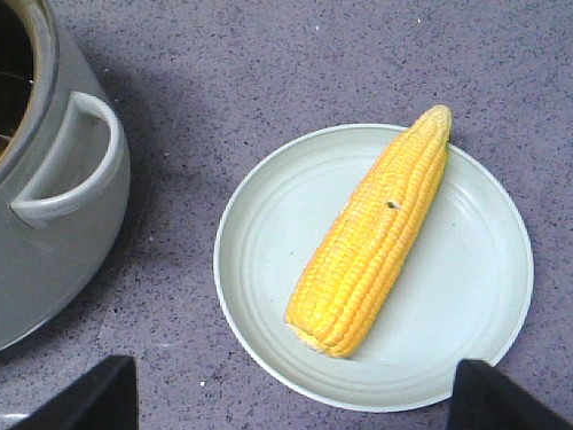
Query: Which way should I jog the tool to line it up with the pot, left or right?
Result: Left.
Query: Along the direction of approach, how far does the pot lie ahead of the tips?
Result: Roughly 169 millimetres.
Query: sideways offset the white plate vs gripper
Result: Right by 101 millimetres.
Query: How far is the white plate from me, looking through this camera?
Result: Roughly 358 millimetres.
